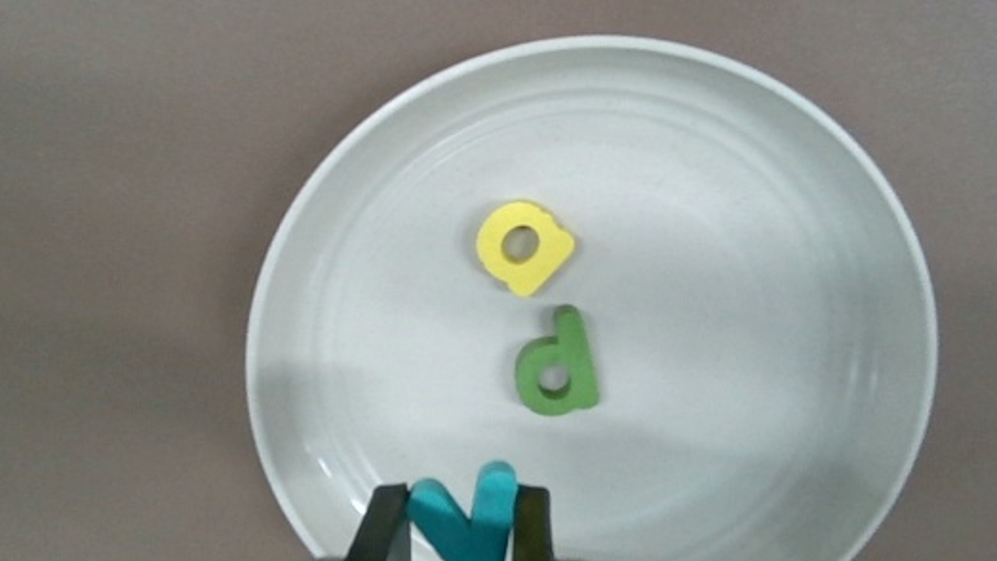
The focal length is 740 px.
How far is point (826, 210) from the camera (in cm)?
20.9
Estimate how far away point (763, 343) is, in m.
0.23
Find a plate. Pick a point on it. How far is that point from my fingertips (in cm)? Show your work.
Where the fingertips would meet: pixel (464, 533), depth ~ 16.4 cm
Plate: pixel (746, 282), depth ~ 22.4 cm
Ahead = object depth - fingertip depth = 22.4 - 16.4 = 6.0 cm
Right of the fingertips ~ 8.2 cm
Down from the fingertips ~ -5.5 cm
Total distance = sqrt(ahead**2 + right**2 + down**2) = sqrt(6.0**2 + 8.2**2 + (-5.5)**2) = 11.6 cm
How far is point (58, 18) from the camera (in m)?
0.21
